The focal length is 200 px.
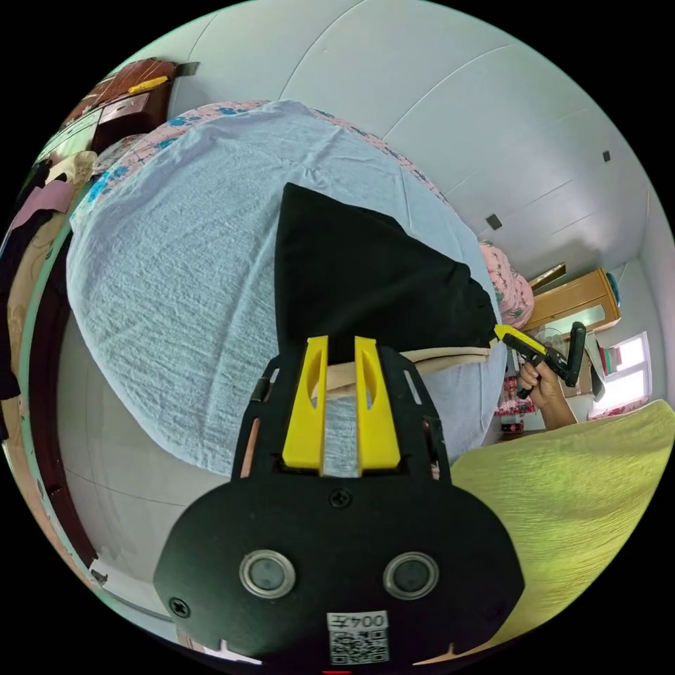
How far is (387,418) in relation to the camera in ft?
0.247

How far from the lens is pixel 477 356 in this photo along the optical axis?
16.15 inches

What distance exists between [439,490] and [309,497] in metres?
0.039

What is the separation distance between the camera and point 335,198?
372mm

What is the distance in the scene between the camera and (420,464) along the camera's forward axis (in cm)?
5.9

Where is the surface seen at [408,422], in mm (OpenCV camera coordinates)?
(27, 31, 74)

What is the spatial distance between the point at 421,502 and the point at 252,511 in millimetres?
48

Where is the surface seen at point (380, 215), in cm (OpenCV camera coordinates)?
(8.5, -28.2, 37.7)

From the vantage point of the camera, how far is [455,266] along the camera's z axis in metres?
0.489

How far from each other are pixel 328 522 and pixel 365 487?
0.048ft

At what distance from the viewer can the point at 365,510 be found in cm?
4.3

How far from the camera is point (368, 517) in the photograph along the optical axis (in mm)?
42

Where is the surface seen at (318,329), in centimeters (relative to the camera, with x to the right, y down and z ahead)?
(-2.9, -2.0, 25.9)

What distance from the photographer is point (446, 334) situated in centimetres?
38.7

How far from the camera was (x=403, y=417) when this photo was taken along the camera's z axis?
0.248ft

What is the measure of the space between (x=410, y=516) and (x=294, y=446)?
45 mm
